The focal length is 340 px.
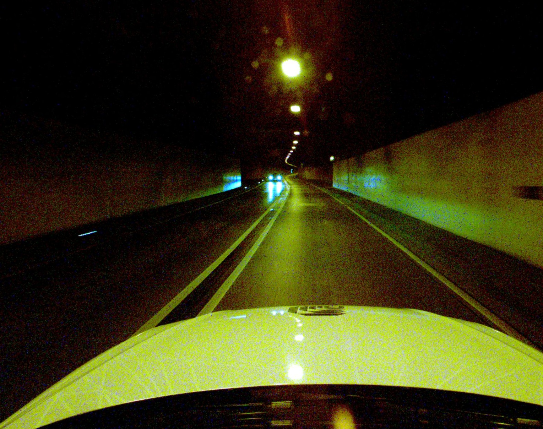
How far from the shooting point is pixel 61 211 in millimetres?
9359

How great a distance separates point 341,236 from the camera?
825 centimetres

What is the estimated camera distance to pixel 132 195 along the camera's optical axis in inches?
507

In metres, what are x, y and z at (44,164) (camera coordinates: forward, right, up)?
(8.65, -5.22, 1.18)

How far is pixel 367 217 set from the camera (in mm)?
11594

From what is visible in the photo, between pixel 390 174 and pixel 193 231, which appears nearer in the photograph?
pixel 193 231

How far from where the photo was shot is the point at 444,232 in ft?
25.0

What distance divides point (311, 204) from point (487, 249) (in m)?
10.7

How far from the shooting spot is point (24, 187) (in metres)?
8.11

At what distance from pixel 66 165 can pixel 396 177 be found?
10.5 metres

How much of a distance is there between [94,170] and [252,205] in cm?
737

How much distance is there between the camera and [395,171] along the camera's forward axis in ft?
41.9

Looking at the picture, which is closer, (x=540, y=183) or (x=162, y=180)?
(x=540, y=183)

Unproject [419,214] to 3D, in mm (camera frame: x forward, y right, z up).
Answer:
(10167, 4591, -3)

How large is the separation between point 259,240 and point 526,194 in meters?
5.30

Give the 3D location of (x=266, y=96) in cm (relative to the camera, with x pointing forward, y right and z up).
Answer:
(1492, -16, 516)

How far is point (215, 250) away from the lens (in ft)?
23.5

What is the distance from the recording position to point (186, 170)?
18395 mm

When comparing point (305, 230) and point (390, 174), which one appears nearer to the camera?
point (305, 230)

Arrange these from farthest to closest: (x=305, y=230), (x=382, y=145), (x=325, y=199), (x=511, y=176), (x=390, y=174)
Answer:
(x=325, y=199) > (x=382, y=145) > (x=390, y=174) > (x=305, y=230) > (x=511, y=176)

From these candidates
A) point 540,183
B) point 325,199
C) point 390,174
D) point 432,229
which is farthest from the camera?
point 325,199

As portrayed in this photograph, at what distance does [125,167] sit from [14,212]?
467 cm

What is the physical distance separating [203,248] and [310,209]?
7487mm
